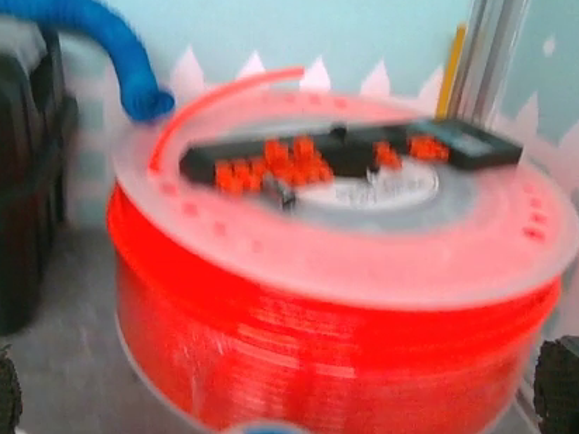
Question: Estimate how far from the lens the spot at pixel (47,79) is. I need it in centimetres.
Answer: I'd say 36.9cm.

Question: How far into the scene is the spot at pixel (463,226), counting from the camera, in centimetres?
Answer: That's 32.1cm.

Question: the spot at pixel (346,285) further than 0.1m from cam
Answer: yes

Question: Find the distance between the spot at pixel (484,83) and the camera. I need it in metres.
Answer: About 0.512m.

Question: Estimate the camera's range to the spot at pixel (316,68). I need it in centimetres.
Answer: I'd say 50.1cm.

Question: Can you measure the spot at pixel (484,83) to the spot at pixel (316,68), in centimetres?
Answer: It's about 15.7cm.

